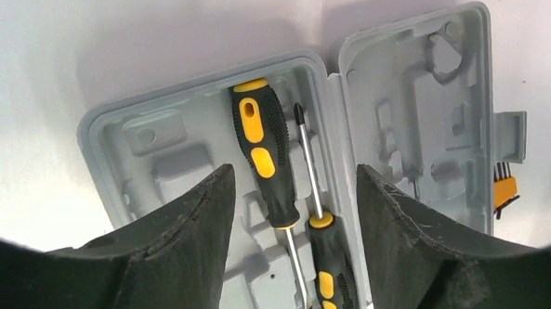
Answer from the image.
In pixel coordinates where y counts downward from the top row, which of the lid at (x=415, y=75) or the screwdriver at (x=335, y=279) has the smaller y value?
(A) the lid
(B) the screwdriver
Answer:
A
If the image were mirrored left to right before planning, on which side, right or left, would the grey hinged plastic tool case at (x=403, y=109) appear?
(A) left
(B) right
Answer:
A
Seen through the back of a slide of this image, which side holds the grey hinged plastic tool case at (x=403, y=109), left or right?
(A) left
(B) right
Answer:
A
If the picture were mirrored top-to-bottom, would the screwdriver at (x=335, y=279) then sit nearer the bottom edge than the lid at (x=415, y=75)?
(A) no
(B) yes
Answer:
A
